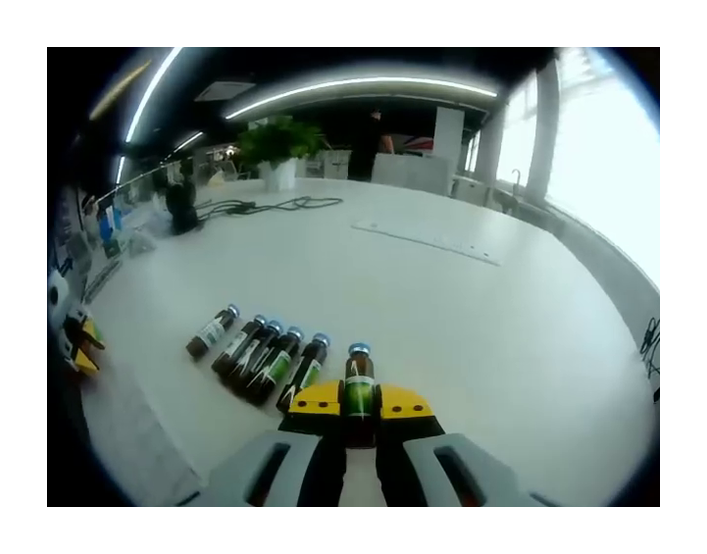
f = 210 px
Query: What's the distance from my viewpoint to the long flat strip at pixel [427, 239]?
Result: about 370 millimeters
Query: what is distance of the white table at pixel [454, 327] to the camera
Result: about 190 millimeters
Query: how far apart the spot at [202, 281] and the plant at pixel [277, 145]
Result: about 609 millimeters
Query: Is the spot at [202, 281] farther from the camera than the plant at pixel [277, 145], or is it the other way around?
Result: the plant at pixel [277, 145]
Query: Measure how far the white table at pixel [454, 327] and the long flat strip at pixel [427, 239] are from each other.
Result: about 220 millimeters
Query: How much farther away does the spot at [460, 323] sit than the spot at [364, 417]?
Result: about 110 millimeters
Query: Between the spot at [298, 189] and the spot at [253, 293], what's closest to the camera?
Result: the spot at [253, 293]
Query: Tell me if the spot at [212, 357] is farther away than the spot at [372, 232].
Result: no
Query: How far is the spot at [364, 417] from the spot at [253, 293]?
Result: about 194 millimeters
